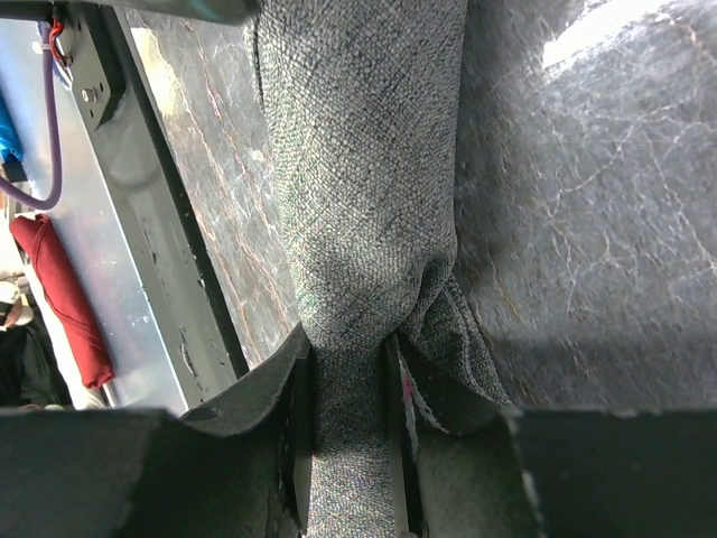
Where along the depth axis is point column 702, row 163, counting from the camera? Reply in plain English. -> From the viewpoint of this photo, point column 702, row 163 is 81 mm away.
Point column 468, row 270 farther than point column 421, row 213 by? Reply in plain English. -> Point column 468, row 270 sits deeper in the scene than point column 421, row 213, by 22 mm.
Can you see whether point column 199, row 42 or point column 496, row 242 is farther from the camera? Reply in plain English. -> When point column 199, row 42 and point column 496, row 242 are compared by camera distance, the farther is point column 199, row 42.
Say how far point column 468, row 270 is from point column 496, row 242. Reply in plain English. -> Measured in 3D, the distance from point column 468, row 270 to point column 496, row 242 is 13 mm.
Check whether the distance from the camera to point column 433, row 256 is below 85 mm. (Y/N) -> N
